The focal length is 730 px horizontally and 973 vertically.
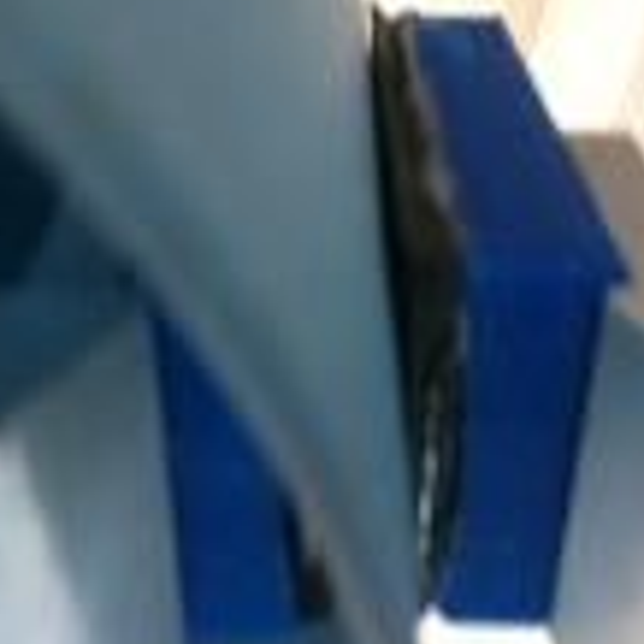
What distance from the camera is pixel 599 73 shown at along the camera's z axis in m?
0.473

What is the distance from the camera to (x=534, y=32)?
46.1 centimetres

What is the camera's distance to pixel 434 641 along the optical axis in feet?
1.849

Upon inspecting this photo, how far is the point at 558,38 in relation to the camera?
464 millimetres

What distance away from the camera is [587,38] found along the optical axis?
0.466 metres
